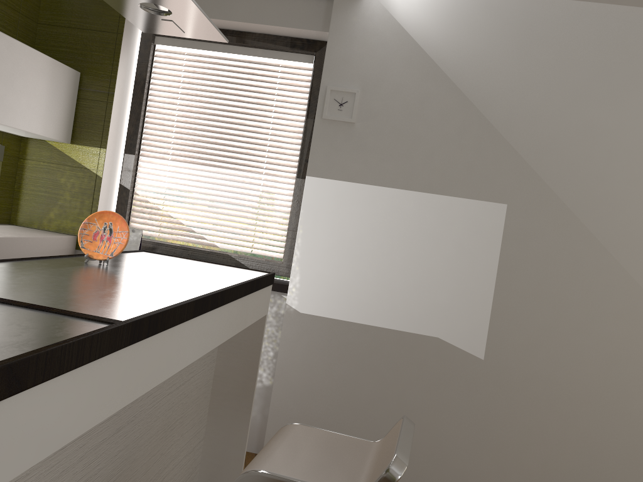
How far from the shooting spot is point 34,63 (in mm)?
2940

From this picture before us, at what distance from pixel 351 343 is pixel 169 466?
1212 mm

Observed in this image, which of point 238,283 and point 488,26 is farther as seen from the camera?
point 488,26

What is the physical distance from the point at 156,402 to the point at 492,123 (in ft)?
7.08

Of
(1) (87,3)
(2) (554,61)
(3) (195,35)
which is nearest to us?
(3) (195,35)

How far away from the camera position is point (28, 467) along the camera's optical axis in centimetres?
89

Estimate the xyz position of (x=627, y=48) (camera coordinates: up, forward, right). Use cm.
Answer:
(99, 288, 158)

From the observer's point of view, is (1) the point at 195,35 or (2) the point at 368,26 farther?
(2) the point at 368,26

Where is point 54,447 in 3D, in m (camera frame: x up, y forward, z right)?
(-0.36, 0.96, -0.46)

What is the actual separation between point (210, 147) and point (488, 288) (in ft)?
6.14

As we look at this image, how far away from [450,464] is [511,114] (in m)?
1.91

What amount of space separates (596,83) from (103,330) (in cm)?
279

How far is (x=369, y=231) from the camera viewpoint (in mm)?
3054

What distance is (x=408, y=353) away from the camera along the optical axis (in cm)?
304

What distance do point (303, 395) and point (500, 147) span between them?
173 cm

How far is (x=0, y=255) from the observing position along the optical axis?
273 cm

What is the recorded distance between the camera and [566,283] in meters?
2.93

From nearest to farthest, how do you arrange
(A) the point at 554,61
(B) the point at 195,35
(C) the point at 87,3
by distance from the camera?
(B) the point at 195,35, (A) the point at 554,61, (C) the point at 87,3

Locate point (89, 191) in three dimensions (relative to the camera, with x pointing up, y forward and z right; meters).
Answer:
(0.30, 3.37, -1.41)

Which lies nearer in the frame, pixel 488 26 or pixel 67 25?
pixel 488 26

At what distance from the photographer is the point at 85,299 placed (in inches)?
52.6

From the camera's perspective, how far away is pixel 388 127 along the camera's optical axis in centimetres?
303

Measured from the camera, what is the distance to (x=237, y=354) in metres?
2.60
